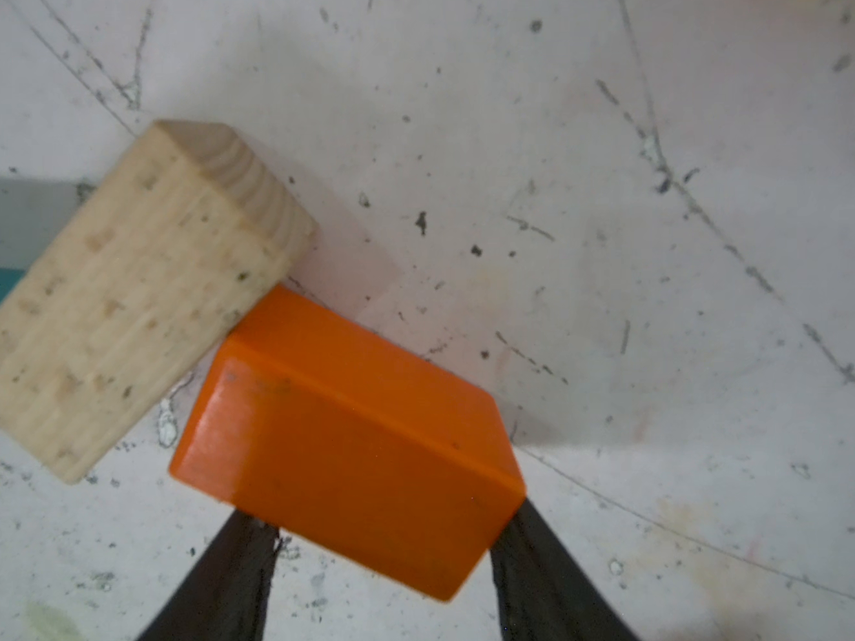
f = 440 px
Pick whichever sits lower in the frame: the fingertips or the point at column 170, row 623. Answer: The point at column 170, row 623.
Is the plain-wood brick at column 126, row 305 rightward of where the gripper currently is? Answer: No.
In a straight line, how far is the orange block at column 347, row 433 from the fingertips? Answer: 3.1 centimeters.
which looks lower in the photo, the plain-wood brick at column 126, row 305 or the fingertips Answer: The fingertips.
